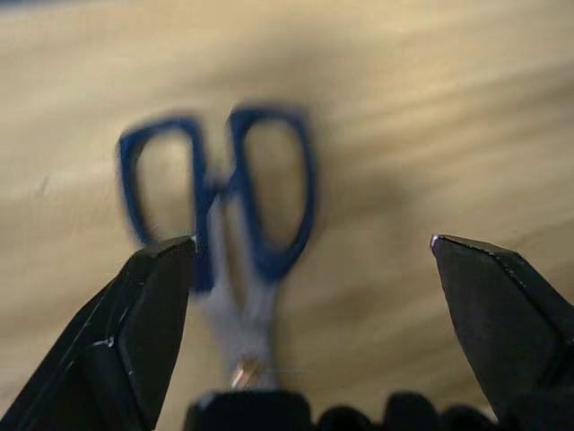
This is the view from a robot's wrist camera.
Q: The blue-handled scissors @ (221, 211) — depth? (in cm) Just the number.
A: 15.3
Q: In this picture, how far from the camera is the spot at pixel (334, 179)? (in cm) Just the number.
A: 15.9
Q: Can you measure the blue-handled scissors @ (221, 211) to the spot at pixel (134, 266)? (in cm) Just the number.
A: 7.8
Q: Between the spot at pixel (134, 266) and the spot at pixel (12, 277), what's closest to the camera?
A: spot at pixel (134, 266)
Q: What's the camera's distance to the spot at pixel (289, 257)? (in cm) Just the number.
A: 14.9
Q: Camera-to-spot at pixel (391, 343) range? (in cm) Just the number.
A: 14.1
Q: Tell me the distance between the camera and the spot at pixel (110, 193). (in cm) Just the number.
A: 15.1
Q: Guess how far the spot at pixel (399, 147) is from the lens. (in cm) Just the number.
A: 16.5
